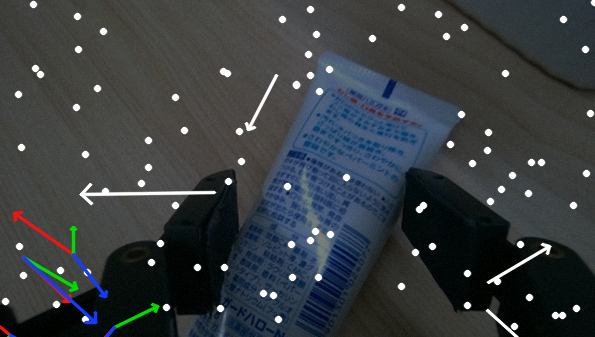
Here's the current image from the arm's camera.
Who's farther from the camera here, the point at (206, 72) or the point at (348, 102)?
The point at (206, 72).
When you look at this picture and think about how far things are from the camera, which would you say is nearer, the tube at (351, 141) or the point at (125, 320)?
The point at (125, 320).
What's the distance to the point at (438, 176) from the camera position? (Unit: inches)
~3.4in.
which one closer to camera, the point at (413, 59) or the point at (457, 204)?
The point at (457, 204).
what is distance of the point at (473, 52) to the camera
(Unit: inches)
~5.3in.
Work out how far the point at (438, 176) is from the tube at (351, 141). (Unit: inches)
~1.3in.
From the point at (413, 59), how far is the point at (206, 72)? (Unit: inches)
~3.7in.
